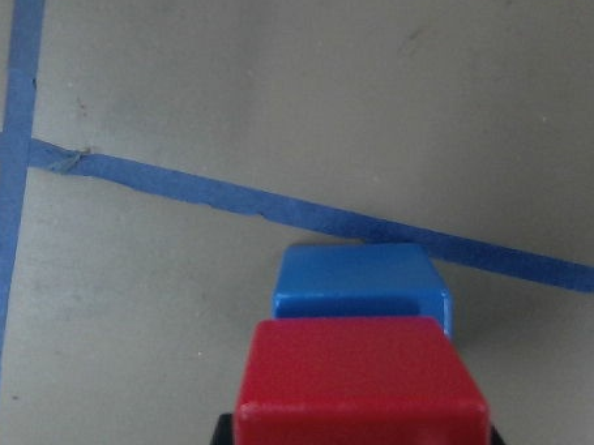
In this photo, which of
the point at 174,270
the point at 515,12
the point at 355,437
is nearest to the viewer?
the point at 355,437

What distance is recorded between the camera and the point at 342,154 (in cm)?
20.6

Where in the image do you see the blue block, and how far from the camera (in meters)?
[362, 285], 0.170 meters

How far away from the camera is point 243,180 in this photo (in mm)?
209

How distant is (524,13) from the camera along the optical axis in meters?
0.193

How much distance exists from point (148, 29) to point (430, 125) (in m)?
0.098

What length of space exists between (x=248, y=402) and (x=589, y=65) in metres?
0.156

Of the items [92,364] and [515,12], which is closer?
[515,12]

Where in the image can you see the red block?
(362, 422)

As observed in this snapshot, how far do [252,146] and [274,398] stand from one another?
0.106 m

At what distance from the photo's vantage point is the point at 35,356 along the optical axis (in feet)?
0.745

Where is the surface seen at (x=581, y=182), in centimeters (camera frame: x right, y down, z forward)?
(9.6, -1.4, 20.4)

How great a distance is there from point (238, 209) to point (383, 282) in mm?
63

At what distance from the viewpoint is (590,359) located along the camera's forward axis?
219mm

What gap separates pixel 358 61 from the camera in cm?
19.9

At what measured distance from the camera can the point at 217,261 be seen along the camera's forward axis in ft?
0.708

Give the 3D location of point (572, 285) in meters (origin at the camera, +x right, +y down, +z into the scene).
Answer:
(0.097, 0.022, 0.213)

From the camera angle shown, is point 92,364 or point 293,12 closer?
point 293,12

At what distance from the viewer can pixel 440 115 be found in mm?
201
